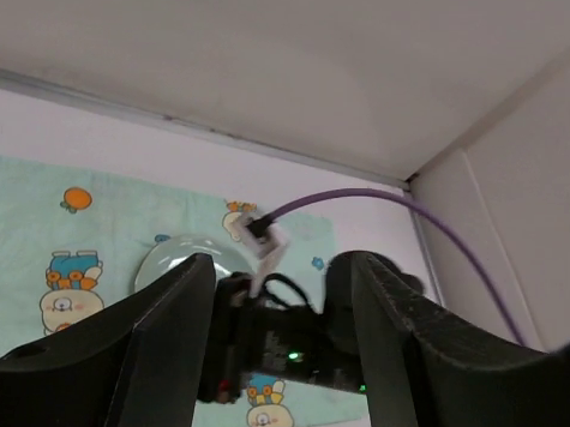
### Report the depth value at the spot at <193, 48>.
About 70.5 centimeters from the camera.

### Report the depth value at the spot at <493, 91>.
About 91.7 centimeters from the camera.

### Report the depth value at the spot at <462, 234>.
About 101.4 centimeters from the camera.

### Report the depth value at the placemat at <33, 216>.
About 60.5 centimeters from the camera.

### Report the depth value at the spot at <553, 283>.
About 84.1 centimeters from the camera.

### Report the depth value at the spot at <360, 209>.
About 98.0 centimeters from the camera.

